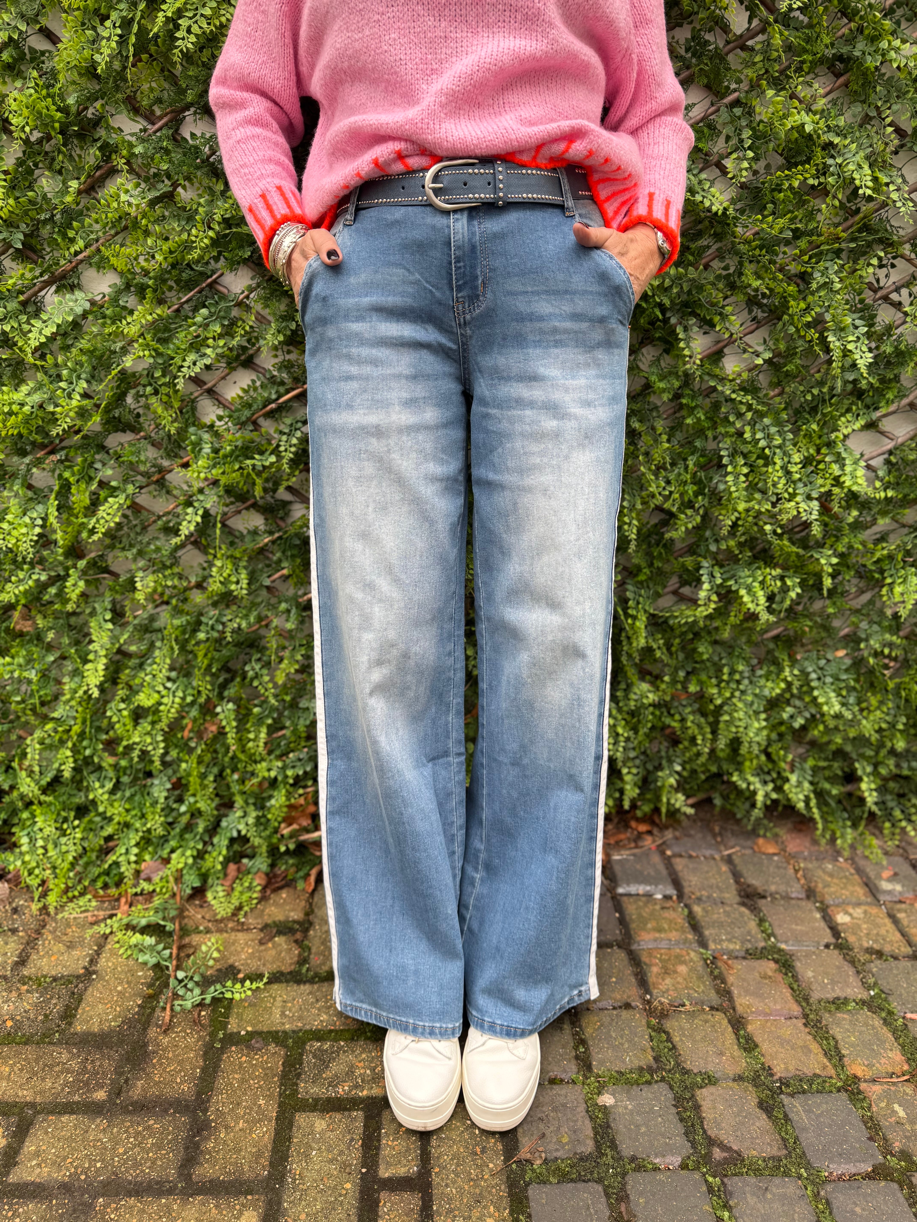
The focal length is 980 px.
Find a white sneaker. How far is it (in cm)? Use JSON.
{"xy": [422, 1079], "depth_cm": 127.7}
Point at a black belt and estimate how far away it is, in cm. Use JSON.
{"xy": [472, 186], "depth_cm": 114.9}
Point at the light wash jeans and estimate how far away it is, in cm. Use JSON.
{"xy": [398, 605], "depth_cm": 122.2}
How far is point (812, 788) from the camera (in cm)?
183.9
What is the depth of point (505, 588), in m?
1.24
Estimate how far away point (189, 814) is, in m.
1.74
